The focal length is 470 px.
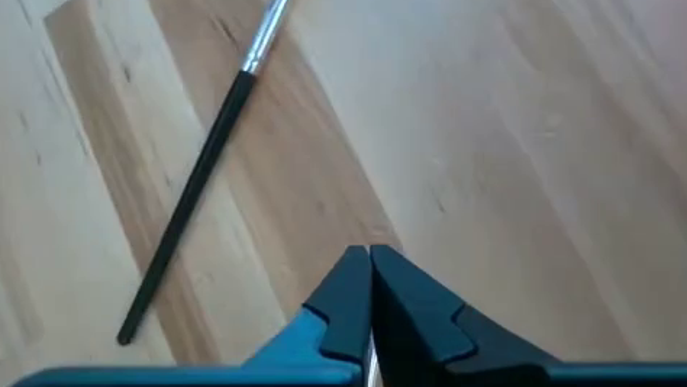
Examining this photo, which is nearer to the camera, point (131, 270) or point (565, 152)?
point (565, 152)

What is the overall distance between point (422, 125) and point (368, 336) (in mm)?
89

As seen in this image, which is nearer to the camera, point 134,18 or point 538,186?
point 538,186

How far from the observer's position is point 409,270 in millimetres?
89

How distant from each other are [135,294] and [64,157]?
60 millimetres

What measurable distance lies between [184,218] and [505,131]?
107 millimetres

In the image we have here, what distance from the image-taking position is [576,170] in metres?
0.133

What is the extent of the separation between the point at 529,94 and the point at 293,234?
0.271 ft

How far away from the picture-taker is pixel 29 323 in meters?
0.174

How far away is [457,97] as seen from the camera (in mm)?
141

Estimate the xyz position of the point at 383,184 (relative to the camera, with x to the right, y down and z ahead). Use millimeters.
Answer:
(12, -3, 145)

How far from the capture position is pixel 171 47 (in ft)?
0.538

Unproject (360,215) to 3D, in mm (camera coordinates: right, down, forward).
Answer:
(5, 7, 146)

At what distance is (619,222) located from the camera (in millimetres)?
130

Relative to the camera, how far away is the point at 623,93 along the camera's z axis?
0.428 ft

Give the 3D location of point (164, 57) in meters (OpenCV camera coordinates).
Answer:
(-0.064, -0.049, 0.164)

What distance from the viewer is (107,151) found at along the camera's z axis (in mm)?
169

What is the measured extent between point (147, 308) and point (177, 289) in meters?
0.014

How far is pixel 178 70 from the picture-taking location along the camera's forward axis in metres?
0.163

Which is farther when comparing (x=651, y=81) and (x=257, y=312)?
(x=257, y=312)
